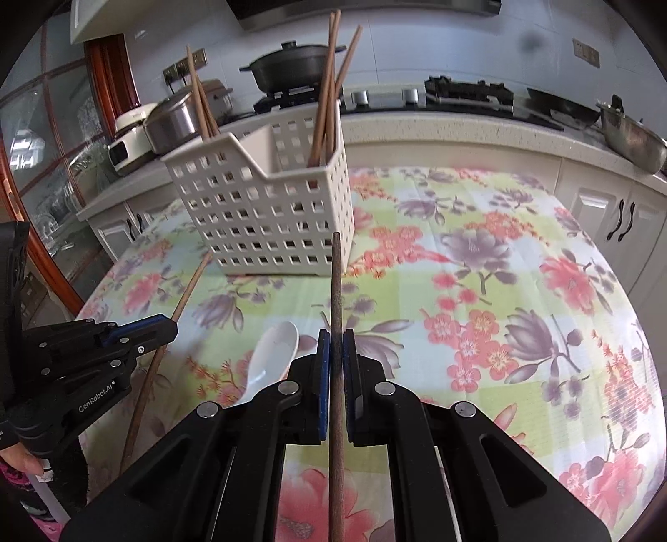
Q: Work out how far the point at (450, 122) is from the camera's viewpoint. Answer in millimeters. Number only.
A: 330
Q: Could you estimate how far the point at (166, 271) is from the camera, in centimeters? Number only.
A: 31.0
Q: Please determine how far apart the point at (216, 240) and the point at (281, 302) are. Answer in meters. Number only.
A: 0.090
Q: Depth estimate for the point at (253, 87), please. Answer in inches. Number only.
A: 31.6
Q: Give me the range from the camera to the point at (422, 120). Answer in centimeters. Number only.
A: 33.9
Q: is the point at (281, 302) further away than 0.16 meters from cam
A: yes
